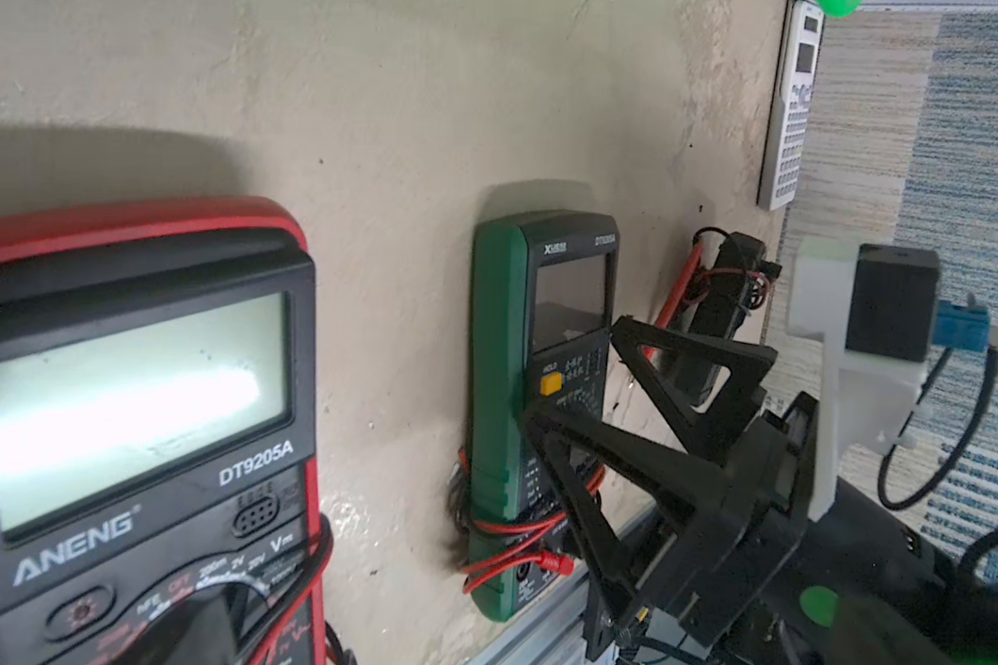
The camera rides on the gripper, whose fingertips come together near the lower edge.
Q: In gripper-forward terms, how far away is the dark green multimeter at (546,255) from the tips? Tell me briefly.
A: Looks like 17.1 centimeters.
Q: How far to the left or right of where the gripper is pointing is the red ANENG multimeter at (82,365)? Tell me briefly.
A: Approximately 8.7 centimeters left.
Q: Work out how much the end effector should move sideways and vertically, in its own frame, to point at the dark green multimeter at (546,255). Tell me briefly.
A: Move 0.6 centimeters right and 2.3 centimeters down.
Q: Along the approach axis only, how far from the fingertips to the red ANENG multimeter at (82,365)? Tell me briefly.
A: Looks like 3.9 centimeters.
